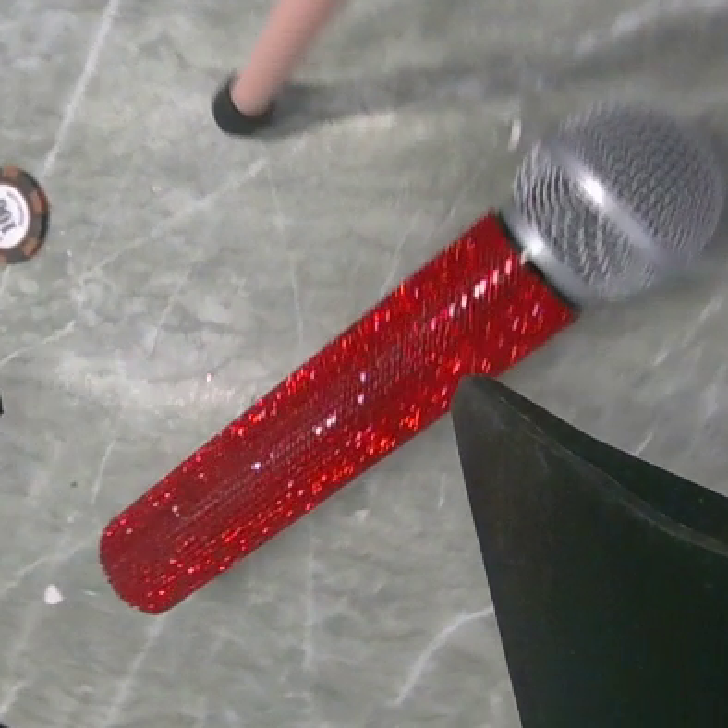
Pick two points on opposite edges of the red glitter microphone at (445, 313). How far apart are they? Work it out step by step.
Real span ≈ 23.1 cm
Opposite edges: (100, 543), (704, 141)
Apparent span = √((704 − 100)² + (543 − 141)²) = 726 px
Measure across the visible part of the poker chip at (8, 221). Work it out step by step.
Real span ≈ 3.9 cm
Opposite edges: (8, 167), (8, 263)
Apparent span = 263 − 167 = 96 px
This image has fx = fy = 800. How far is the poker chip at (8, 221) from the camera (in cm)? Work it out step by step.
Distance from the camera = focal length × real span / apparent span = 800 × 3.9 / 96 = 32.5 cm
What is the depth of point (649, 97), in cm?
23.1
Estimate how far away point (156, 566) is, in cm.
27.7
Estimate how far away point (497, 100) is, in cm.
24.9
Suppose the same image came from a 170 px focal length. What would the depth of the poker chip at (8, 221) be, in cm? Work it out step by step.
Distance from the camera = focal length × real span / apparent span = 170 × 3.9 / 96 = 6.9 cm
